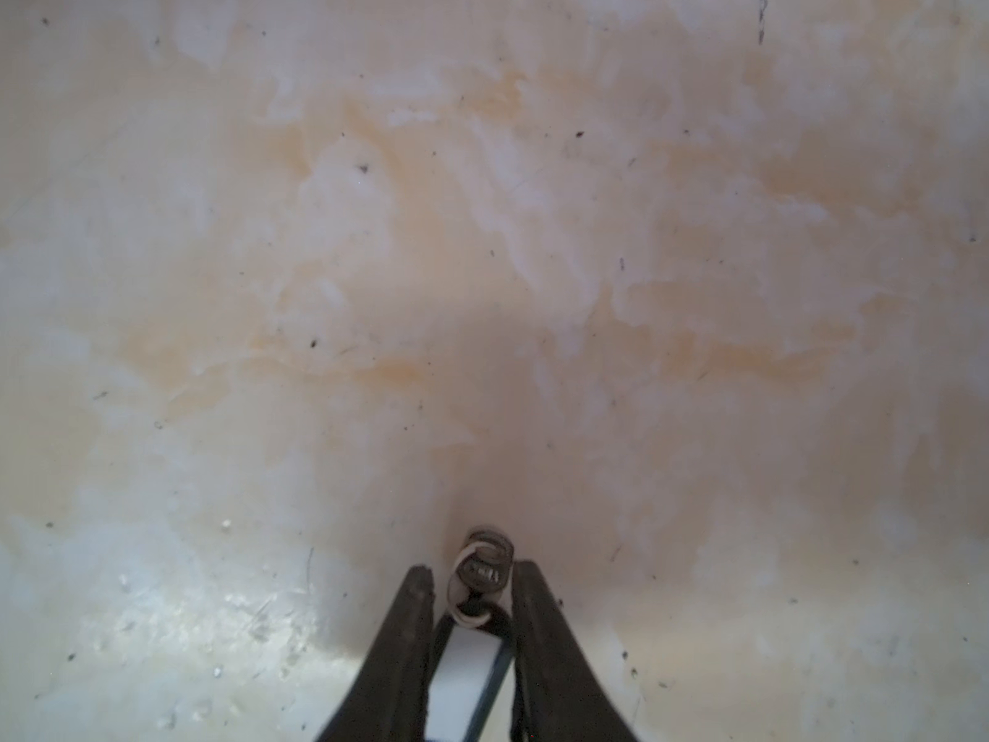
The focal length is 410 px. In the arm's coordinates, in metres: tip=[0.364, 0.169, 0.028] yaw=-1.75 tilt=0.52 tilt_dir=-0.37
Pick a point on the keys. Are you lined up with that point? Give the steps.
Keys: at (481, 572)
Where the gripper would land: (461, 573)
Error right in the image ≈ 0.005 m
Error up in the image ≈ 0.000 m
Image right, in the arm's axes = (cos(yaw), sin(yaw)) = (cos(-1.75), sin(-1.75)) = (-0.178, -0.984)
Image up, in the arm's axes = (-sin(yaw), cos(yaw)) = (0.984, -0.178)
Move = error right · image right + error up · image up = 0.005 · (-0.178, -0.984) + 0.000 · (0.984, -0.178) = (-0.001, -0.005) m
New position = tip + move = (0.364, 0.169) + (-0.001, -0.005) = (0.363, 0.164) m
Length of the move = √((-0.001)² + (-0.005)²) = 0.005 m
Lined up (within 0.02 m)? 0.005 < 0.02, so yes
